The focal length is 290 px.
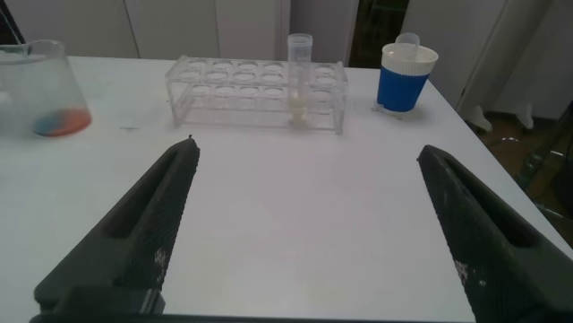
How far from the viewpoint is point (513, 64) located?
5.414 ft

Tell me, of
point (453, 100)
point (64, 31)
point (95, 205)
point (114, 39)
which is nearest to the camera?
point (95, 205)

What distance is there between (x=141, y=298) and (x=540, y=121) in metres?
2.418

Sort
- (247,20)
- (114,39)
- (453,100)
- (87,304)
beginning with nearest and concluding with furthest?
1. (87,304)
2. (247,20)
3. (114,39)
4. (453,100)

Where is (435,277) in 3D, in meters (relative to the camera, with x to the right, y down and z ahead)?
(0.131, 0.098, 0.250)

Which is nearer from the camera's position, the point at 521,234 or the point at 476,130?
the point at 521,234

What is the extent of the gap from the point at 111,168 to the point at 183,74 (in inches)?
6.02

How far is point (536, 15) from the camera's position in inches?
57.47

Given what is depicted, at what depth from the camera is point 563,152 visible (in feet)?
5.123

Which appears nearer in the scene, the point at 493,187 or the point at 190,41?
the point at 493,187

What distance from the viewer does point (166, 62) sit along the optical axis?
59.1 centimetres

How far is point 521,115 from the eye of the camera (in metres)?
1.783

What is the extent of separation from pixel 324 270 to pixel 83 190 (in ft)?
0.890

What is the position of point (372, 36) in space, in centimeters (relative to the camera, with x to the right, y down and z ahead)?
(84.3, -122.0, 275.2)

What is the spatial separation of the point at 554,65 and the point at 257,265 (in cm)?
216.3

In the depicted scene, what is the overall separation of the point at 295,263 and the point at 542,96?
2195 millimetres

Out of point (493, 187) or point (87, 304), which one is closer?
point (87, 304)

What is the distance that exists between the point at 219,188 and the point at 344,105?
199 mm

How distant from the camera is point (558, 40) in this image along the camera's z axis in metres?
1.549

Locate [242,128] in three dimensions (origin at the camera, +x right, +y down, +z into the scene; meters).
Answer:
(-0.060, -0.051, 0.415)

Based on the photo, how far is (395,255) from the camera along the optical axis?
266 mm

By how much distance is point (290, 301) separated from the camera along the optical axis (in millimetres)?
232

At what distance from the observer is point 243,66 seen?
16.67 inches
